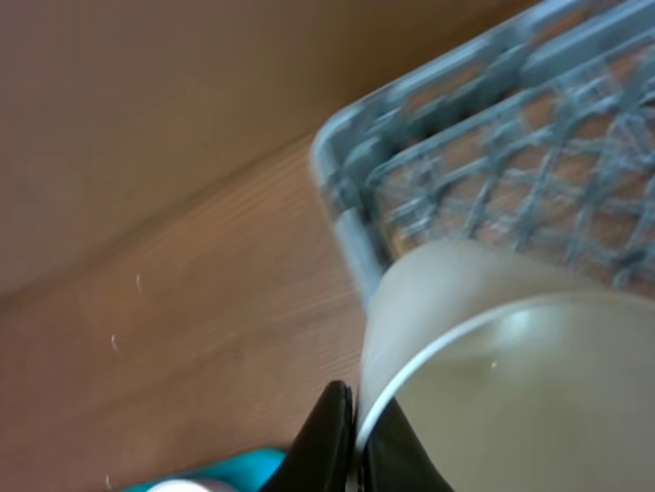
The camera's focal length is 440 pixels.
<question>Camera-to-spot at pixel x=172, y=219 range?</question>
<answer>19.3 in</answer>
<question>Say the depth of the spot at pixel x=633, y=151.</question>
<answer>12.5 in</answer>
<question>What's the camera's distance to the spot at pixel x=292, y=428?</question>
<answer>15.7 in</answer>
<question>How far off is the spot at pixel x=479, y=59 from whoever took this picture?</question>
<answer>12.0 in</answer>
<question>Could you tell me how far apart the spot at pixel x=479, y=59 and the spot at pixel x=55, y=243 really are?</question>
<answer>17.1 in</answer>
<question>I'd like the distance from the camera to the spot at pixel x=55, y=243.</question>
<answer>18.3 in</answer>
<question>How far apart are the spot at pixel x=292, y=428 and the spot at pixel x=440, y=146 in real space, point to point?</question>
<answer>11.0 in</answer>
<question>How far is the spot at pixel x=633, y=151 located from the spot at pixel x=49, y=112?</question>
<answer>16.6 in</answer>
